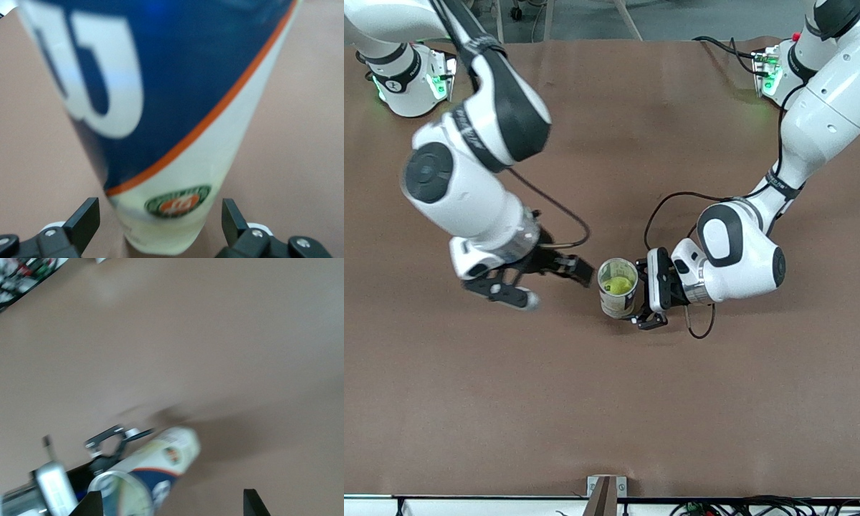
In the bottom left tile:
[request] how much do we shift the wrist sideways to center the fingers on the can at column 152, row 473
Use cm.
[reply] It's 3.2 centimeters left.
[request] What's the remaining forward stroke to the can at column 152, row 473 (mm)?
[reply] 120 millimeters in the pointing direction.
